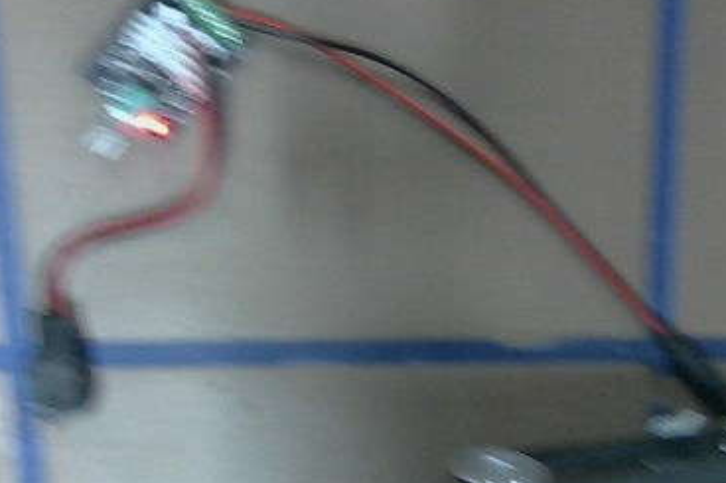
Can you estimate how wide the black connector at (64, 387) actually is in inches?
Answer:
0.7 in
Let me know the length of the black connector at (64, 387).
Options: 0.9 in | 1.4 in
Answer:
1.4 in
